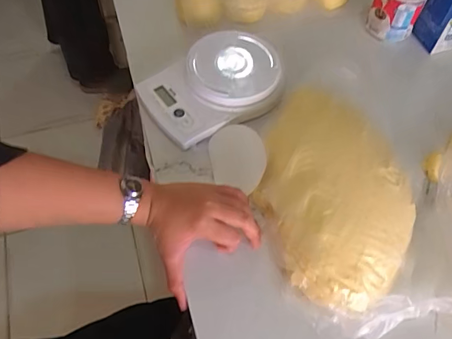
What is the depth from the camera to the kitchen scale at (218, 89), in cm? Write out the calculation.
Edges: (157, 125), (273, 47)
Physical size parallel to the image plane ≈ 19.0 cm
Apparent size = √((273 - 157)² + (125 - 47)²) = 140 px
Focal length ≈ 400 px
Depth = focal length × physical size / apparent size = 400 × 19.0 / 140 = 54.3 cm
